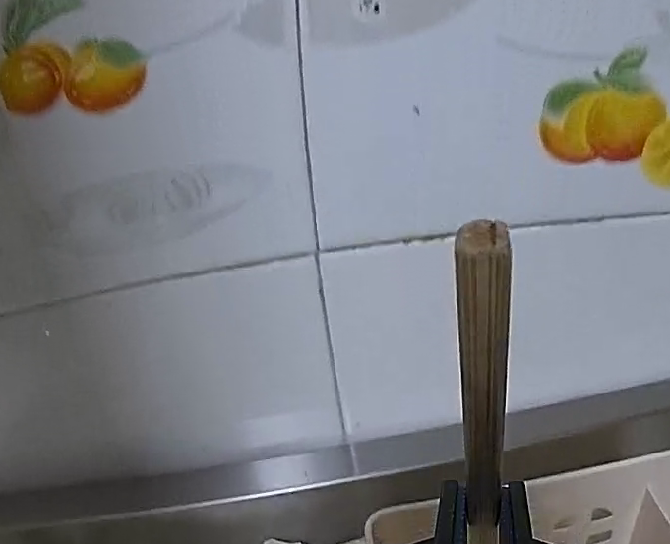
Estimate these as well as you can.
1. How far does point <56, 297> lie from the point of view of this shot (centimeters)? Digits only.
25.7
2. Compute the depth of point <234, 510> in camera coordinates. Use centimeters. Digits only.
28.5
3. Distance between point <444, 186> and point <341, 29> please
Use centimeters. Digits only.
8.1
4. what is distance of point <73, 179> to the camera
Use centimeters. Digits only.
23.6
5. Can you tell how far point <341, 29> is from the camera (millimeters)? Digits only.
222
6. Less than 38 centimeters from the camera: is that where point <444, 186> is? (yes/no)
Yes
